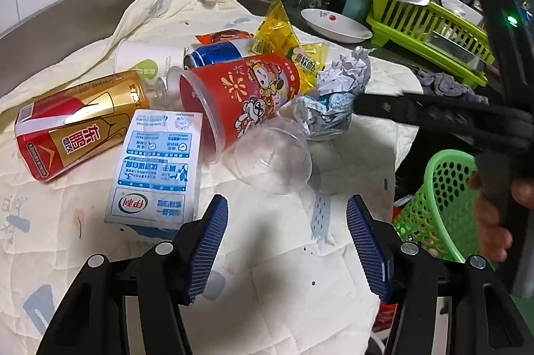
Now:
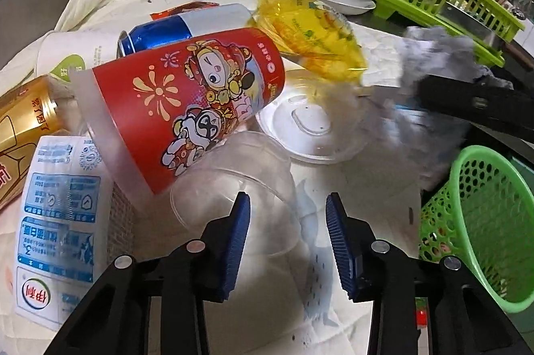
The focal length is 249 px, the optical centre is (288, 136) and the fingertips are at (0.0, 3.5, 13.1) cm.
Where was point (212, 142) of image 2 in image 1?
[259, 119]
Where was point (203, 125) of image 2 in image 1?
[256, 107]
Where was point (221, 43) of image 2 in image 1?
[264, 61]
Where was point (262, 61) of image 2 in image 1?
[287, 73]
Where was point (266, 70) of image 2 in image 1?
[289, 79]
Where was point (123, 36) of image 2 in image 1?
[187, 51]
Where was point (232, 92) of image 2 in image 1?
[272, 90]
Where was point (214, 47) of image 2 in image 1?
[261, 64]
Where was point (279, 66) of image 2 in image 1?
[297, 77]
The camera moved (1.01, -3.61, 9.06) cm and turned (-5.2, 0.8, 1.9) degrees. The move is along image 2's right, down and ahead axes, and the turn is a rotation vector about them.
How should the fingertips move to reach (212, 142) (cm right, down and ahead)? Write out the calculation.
In image 1: (259, 119)
Lens distortion: small
Corrected for the turn = (259, 119) rotated by (5.2, -0.8, -1.9) degrees = (254, 97)
Parallax in y = 97 − 142 = -45 px
Pixels from centre = 97 − 136 = -39 px
Depth = (focal length × move down − pixels from centre × move ahead) ÷ parallax = (249 × (-3.61) − (-39) × 9.06) ÷ (-45) = (-898.89 − (-353.34)) ÷ (-45) = -545.55 ÷ (-45) = 12.1 cm
Right of the camera = (x − centre x) × depth ÷ focal length = (212 − 288) × 12.1 ÷ 249 = -3.7 cm
Down from the camera = (y − centre y) × depth ÷ focal length = (142 − 136) × 12.1 ÷ 249 = 0.3 cm
Offset = (right, down, depth) − fingertips = (-3.7, 0.3, 12.1) − (0.0, 3.5, 13.1) = (-3.7, -3.2, -1.0) cm
Between the fingers? no
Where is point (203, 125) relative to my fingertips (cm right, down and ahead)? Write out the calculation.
In image 1: (256, 107)
Lens distortion: small
Corrected for the turn = (256, 107) rotated by (5.2, -0.8, -1.9) degrees = (251, 85)
Parallax in x = 251 − 203 = 48 px
Pixels from centre = 251 − 288 = -37 px
Depth = (focal length × move right − pixels from centre × move ahead) ÷ parallax = (249 × 1.01 − (-37) × 9.06) ÷ 48 = (251.49 − (-335.22)) ÷ 48 = 586.71 ÷ 48 = 12.2 cm
Right of the camera ≈ -4.4 cm
Down from the camera ≈ -0.6 cm
Offset = (right, down, depth) − fingertips = (-4.4, -0.6, 12.2) − (0.0, 3.5, 13.1) = (-4.4, -4.1, -0.9) cm
Between the fingers? no
